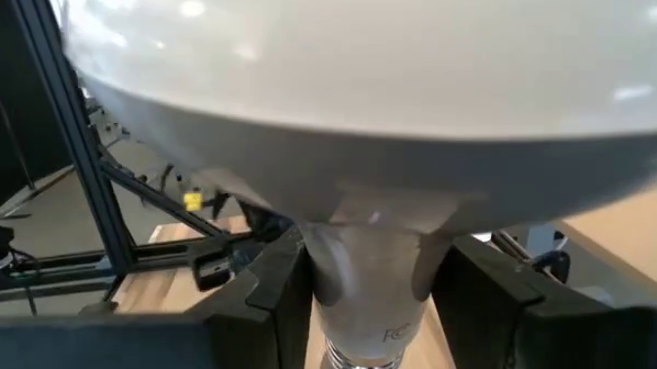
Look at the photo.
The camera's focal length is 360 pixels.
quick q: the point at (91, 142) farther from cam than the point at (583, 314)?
yes
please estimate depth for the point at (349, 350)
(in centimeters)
9.7 cm
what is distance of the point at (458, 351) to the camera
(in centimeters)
8.1 cm
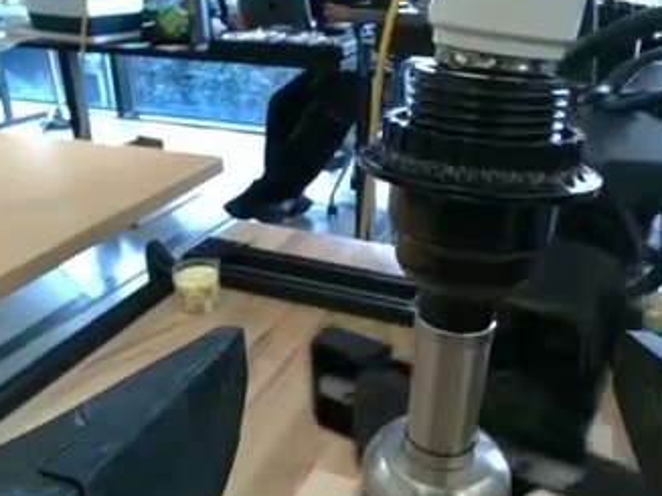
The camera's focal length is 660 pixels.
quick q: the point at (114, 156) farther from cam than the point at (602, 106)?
yes
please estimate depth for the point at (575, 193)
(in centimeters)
13.5 cm
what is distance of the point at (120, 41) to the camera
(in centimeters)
207.5 cm
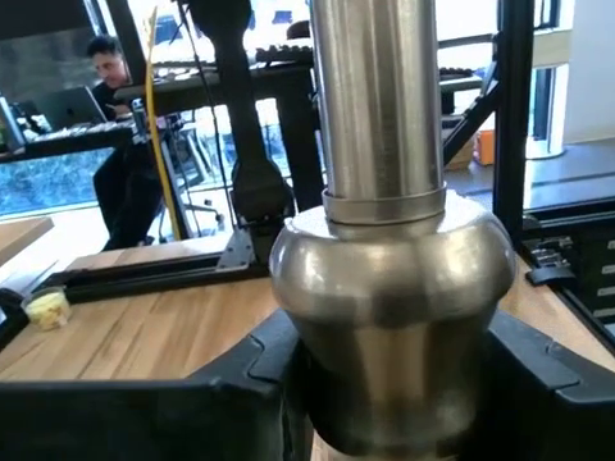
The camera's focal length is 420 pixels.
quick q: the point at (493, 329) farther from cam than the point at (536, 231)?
no
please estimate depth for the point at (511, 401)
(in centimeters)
6.4 cm
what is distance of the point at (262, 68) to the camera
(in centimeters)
84.8 cm
